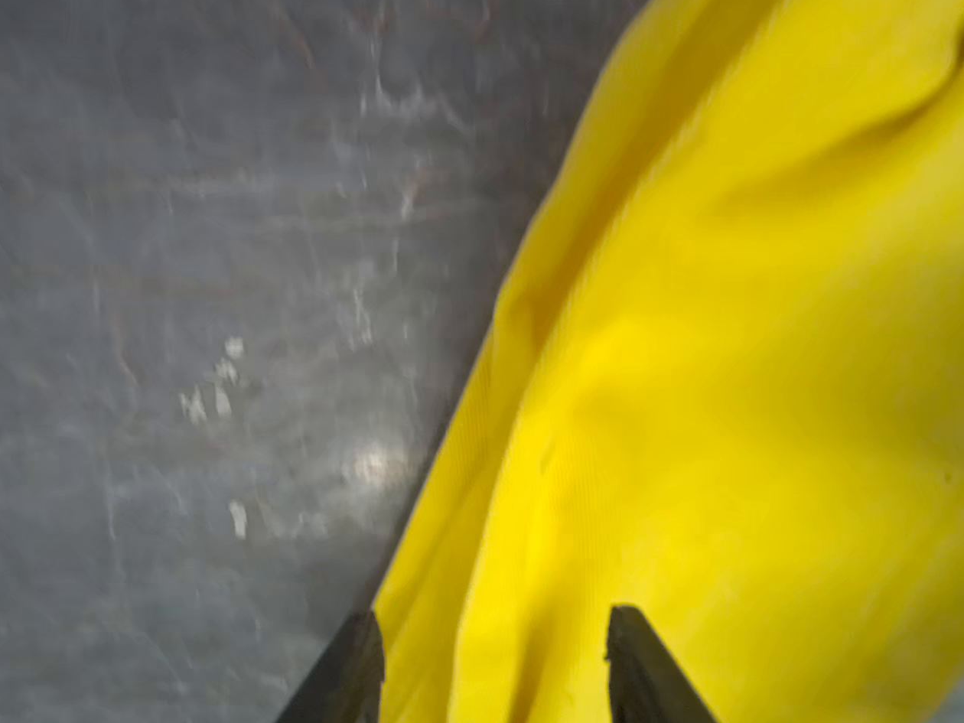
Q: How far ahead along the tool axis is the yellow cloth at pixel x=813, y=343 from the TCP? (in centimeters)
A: 9.1 cm
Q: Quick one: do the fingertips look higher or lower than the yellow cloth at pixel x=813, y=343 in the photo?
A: lower
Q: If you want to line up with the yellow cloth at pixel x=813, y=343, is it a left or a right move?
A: right
